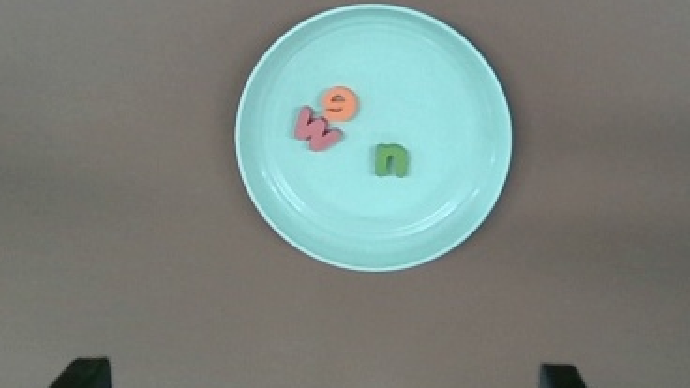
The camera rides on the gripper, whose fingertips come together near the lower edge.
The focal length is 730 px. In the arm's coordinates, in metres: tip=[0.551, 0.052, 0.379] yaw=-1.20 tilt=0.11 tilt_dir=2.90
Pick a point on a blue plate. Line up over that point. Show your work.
Blue plate: at (432, 94)
Spot straight below the gripper: (391, 92)
Offset right in the image ≈ 0.029 m
Offset up in the image ≈ -0.002 m
Image right, in the arm's axes = (cos(yaw), sin(yaw)) = (cos(-1.20), sin(-1.20)) = (0.362, -0.932)
Image up, in the arm's axes = (-sin(yaw), cos(yaw)) = (0.932, 0.362)
Move = offset right · image right + offset up · image up = 0.029 · (0.362, -0.932) + (-0.002) · (0.932, 0.362) = (0.009, -0.028) m
Target = tip + move = (0.551, 0.052) + (0.009, -0.028) = (0.560, 0.024) m
Length of the move = √(0.009² + (-0.028)²) = 0.029 m
Lined up already (within 0.02 m)? 0.029 ≥ 0.02, so no
